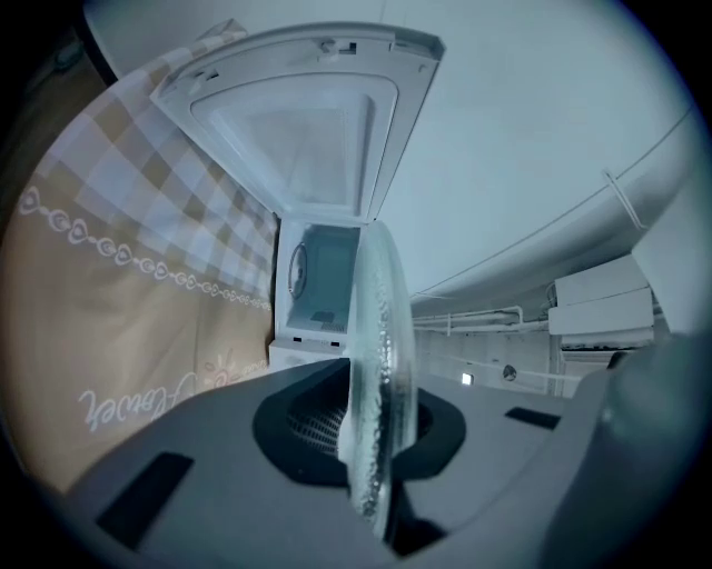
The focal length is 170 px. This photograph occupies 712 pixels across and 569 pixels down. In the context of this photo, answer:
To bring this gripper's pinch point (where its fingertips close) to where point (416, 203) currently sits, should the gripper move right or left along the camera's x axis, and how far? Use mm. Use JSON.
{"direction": "right", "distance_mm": 311}

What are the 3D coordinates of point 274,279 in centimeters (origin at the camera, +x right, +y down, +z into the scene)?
(-21.7, -0.9, 42.2)

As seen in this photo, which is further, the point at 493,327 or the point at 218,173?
the point at 493,327

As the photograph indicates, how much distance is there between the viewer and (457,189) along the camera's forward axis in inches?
25.62

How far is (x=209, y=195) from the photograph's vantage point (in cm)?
17.0

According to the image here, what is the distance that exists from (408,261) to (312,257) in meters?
1.124

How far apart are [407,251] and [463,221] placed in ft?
1.753

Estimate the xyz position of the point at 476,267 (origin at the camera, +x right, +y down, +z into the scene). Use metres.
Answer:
(1.187, -0.152, 1.438)

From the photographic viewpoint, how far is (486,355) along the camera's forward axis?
2466mm

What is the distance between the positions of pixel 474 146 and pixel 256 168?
0.702 metres

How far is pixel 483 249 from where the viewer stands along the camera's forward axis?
3.655ft

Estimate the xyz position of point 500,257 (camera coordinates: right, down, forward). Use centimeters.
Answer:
(123.4, -21.8, 117.0)

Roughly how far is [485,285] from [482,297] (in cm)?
76.3

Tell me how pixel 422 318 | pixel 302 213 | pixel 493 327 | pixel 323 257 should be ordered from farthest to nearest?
pixel 422 318
pixel 493 327
pixel 323 257
pixel 302 213

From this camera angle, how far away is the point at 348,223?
0.385 m

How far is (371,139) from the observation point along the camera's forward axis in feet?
0.450

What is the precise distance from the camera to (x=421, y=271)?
1.740m

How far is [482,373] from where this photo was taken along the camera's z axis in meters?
2.399

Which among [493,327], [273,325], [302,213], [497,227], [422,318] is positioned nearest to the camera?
[302,213]

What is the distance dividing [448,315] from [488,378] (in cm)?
138.4

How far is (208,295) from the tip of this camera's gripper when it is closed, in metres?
0.244

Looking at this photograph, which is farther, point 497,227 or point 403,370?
point 497,227

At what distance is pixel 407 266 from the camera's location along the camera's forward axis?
1650mm

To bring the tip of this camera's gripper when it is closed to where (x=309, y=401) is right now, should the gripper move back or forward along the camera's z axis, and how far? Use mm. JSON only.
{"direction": "back", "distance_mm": 40}

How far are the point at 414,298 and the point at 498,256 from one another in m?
2.030

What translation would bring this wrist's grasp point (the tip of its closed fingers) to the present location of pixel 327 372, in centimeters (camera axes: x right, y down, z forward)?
(-2.4, -0.2, -2.3)
